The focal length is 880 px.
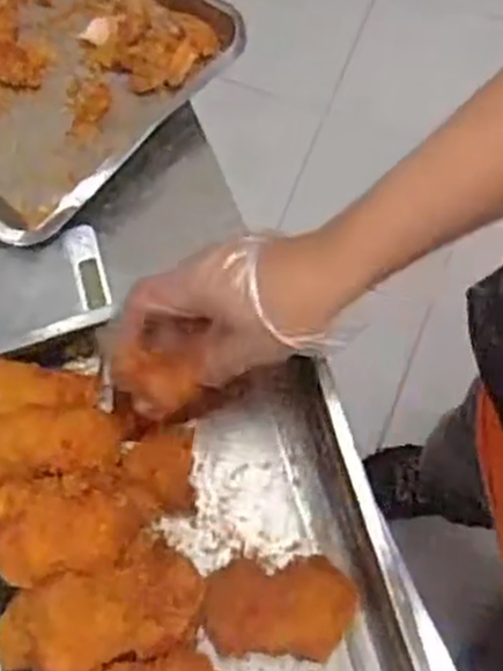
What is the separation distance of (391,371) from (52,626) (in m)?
0.925

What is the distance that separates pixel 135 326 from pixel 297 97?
0.297 metres

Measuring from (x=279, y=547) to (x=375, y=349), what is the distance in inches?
30.82

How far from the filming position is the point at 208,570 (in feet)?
2.198

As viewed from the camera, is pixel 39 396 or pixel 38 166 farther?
pixel 38 166

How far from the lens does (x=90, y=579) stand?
59.2 cm

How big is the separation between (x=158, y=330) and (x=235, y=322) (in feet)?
0.206

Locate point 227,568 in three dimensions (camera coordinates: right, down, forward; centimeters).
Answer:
(-1.8, 16.8, 64.6)

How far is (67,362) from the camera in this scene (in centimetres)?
70.1

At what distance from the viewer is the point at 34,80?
77.3 centimetres

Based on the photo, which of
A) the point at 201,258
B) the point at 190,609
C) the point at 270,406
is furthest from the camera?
the point at 270,406

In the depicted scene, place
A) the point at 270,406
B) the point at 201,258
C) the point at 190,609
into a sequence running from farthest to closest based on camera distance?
1. the point at 270,406
2. the point at 190,609
3. the point at 201,258

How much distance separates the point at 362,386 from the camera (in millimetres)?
1430

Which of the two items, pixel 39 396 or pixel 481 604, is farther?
pixel 481 604

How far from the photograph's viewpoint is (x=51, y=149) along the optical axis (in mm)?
760

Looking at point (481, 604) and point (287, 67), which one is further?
point (481, 604)

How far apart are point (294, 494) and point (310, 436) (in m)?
0.046

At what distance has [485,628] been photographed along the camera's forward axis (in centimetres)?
133.1

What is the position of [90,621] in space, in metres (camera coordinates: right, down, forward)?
(-0.105, 0.186, 0.582)

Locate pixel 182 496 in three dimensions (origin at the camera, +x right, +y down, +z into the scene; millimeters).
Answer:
(-52, 120, 663)

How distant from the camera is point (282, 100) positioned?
770 millimetres

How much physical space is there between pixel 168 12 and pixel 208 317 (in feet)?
1.166

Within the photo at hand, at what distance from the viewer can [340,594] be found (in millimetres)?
636
